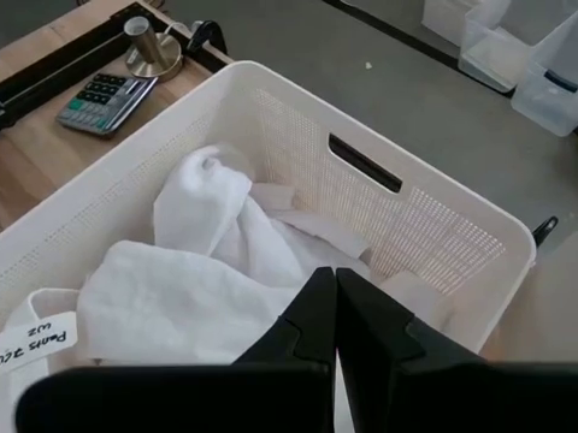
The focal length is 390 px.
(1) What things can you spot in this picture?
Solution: There is a white basket, white fabric, a handwritten tag, a calculator, a metal cylinder on a round base, clear plastic bins and a black gripper.
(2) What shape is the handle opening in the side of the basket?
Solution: It is a long slot with rounded corners.
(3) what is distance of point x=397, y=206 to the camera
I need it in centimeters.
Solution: 34.9 centimeters.
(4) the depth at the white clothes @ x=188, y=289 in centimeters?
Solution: 27.6 centimeters.
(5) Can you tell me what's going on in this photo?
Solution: A black gripper is positioned over a white plastic basket holding white cloth items, with a wooden surface and a grey floor around it.
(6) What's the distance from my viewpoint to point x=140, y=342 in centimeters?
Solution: 26.4 centimeters.
